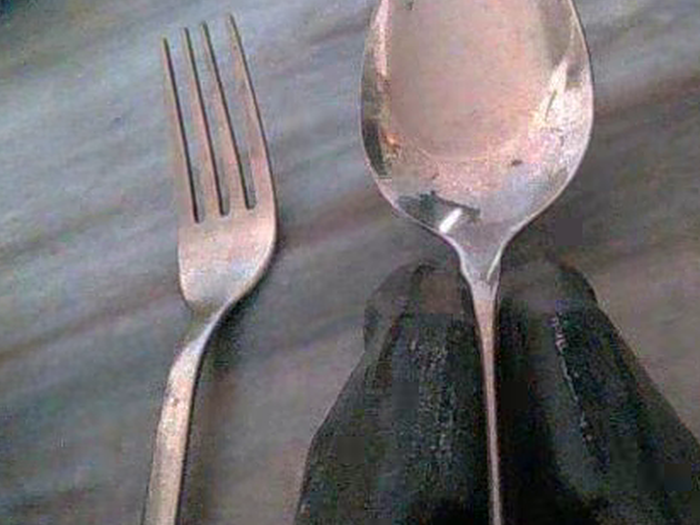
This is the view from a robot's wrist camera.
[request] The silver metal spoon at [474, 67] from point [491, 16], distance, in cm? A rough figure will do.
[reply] 1 cm.
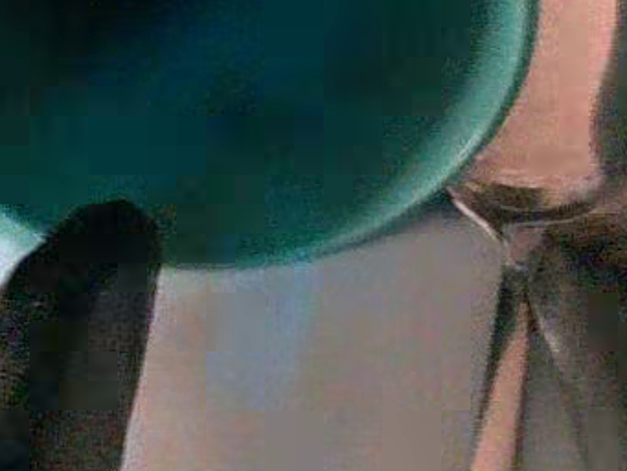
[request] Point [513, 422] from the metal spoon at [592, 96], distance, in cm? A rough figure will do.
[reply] 5 cm.
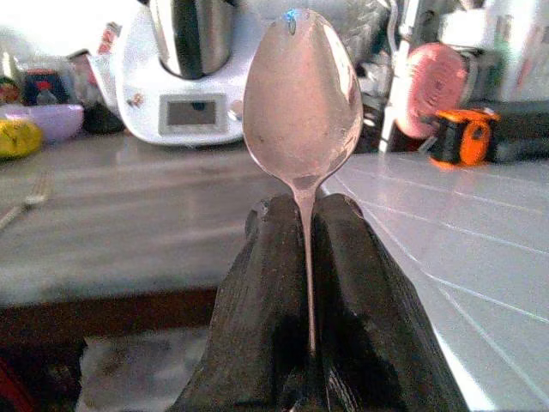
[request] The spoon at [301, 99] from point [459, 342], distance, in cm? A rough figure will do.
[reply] 19 cm.
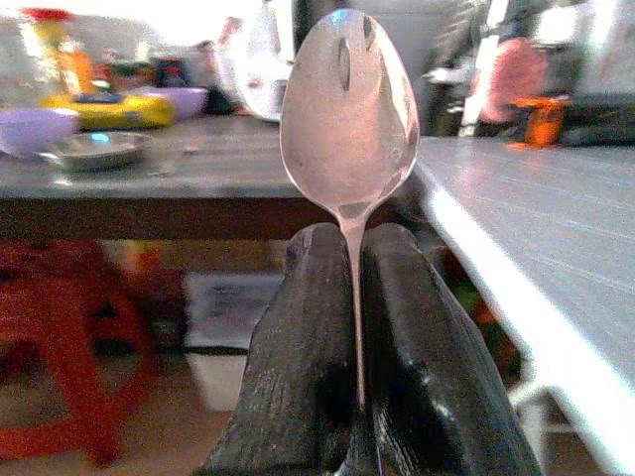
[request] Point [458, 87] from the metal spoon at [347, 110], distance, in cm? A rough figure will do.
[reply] 87 cm.
